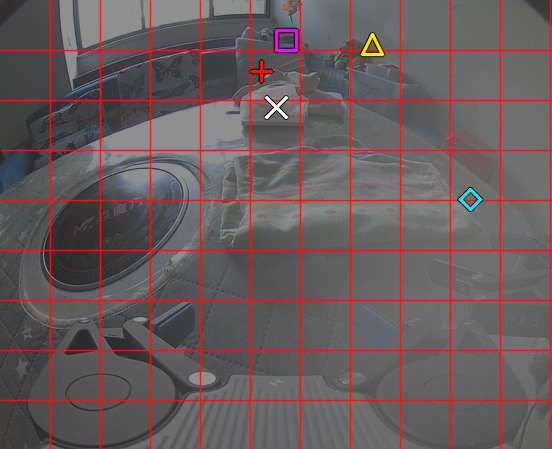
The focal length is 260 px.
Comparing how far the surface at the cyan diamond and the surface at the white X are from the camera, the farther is the surface at the white X.
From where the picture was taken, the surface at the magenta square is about 191.6cm away.
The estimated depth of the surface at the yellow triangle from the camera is 140.9cm.
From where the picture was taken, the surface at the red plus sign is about 162.9cm away.
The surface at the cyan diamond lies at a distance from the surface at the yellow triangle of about 183.7cm.
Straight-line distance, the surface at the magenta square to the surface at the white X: 226.2cm.
